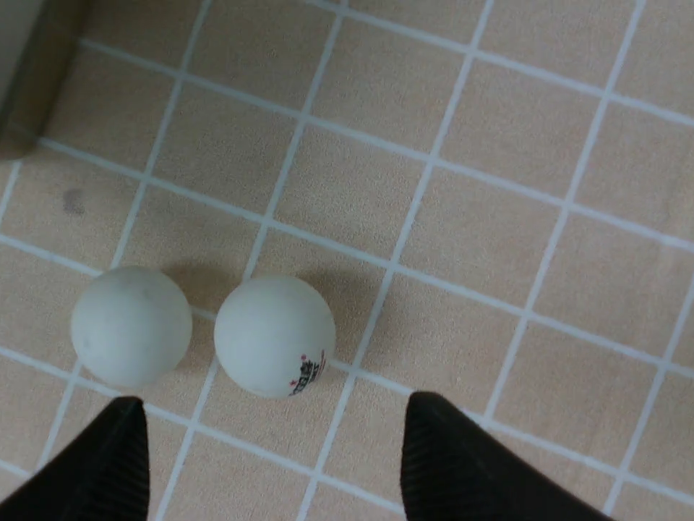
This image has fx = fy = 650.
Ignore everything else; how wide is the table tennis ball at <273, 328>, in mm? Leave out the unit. 38
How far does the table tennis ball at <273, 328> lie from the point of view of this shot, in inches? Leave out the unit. 7.8
